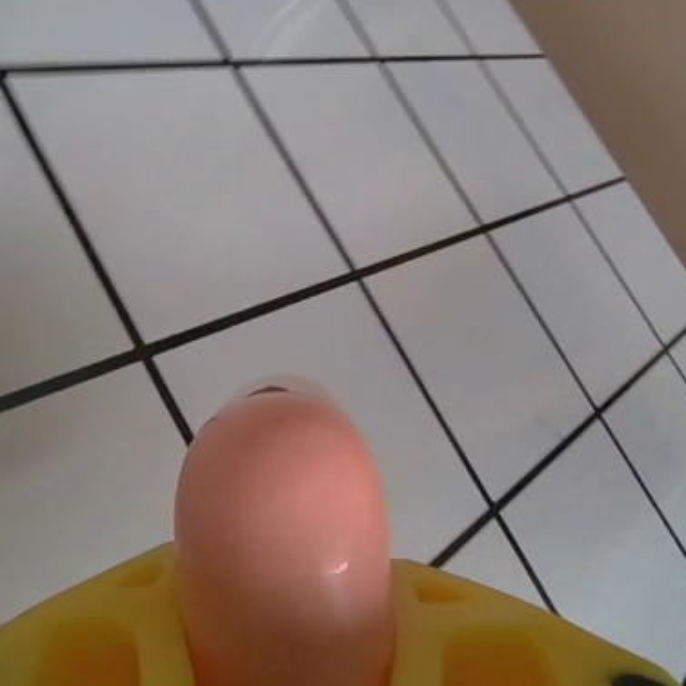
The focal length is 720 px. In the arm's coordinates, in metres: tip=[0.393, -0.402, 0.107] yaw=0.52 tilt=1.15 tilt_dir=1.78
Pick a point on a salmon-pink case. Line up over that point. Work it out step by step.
Salmon-pink case: pixel (282, 508)
Where the gripper would land: (58, 680)
Gap right in the image ≈ -0.021 m, after correcting for the viewing angle (in raw pixels, the point is right of the landing spot)
Gap up in the image ≈ -0.002 m
Image right, in the arm's axes = (cos(yaw), sin(yaw)) = (cos(0.52), sin(0.52)) = (0.868, 0.497)
Image up, in the arm's axes = (-sin(yaw), cos(yaw)) = (-0.497, 0.868)
Move = gap right × image right + gap up × image up = -0.021 × (0.868, 0.497) + (-0.002) × (-0.497, 0.868) = (-0.017, -0.012) m
New position = tip + move = (0.393, -0.402) + (-0.017, -0.012) = (0.376, -0.414) m
Length of the move = √((-0.017)² + (-0.012)²) = 0.021 m
Already lined up (within 0.02 m)? 0.021 ≥ 0.02, so no
